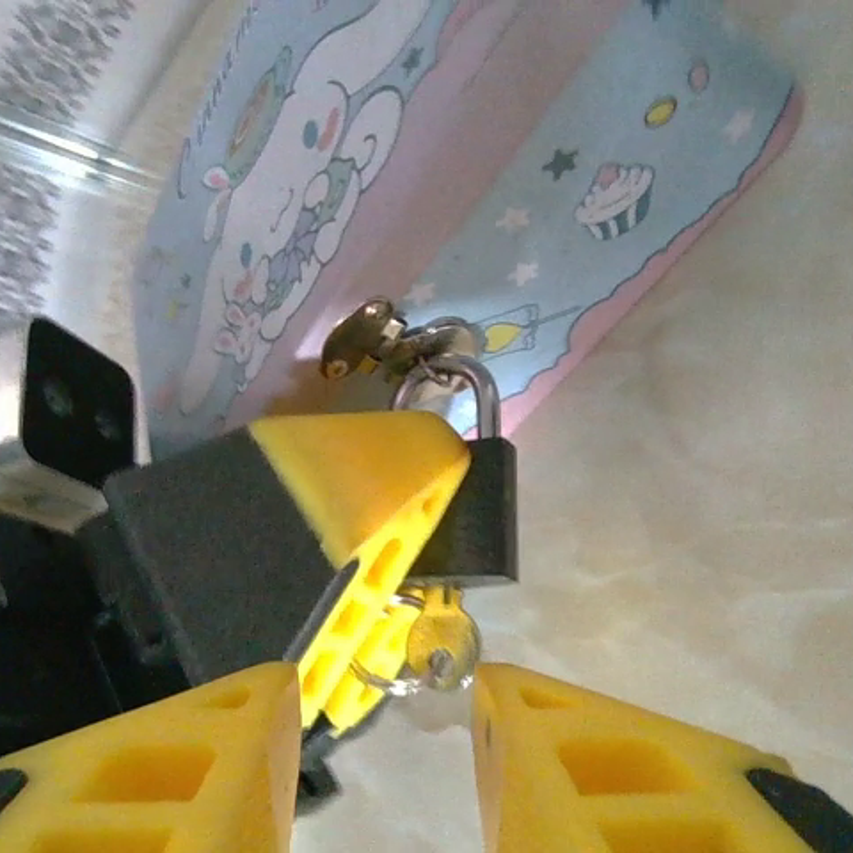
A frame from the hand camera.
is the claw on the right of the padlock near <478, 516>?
No

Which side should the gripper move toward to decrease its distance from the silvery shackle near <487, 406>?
right

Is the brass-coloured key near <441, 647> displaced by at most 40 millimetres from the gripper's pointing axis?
Yes

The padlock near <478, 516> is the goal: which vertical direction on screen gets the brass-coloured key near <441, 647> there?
up

